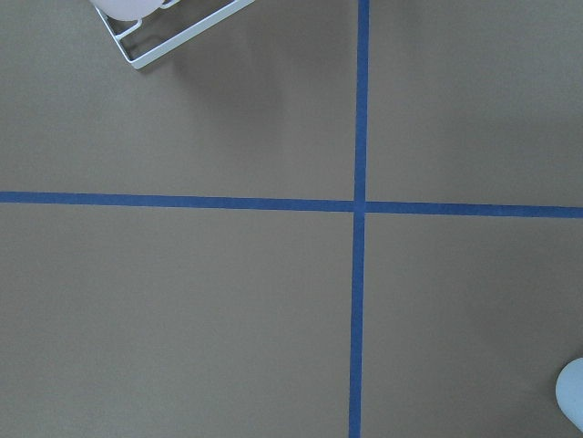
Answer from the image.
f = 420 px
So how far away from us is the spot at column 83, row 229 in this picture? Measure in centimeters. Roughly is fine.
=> roughly 38 centimeters
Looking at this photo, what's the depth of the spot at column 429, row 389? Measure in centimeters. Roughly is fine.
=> roughly 36 centimeters
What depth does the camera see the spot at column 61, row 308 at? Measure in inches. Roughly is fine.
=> roughly 15 inches
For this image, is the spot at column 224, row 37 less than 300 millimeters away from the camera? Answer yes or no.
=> no
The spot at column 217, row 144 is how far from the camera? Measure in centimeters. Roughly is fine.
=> roughly 38 centimeters
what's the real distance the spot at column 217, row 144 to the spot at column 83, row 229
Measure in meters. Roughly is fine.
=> roughly 0.14 meters
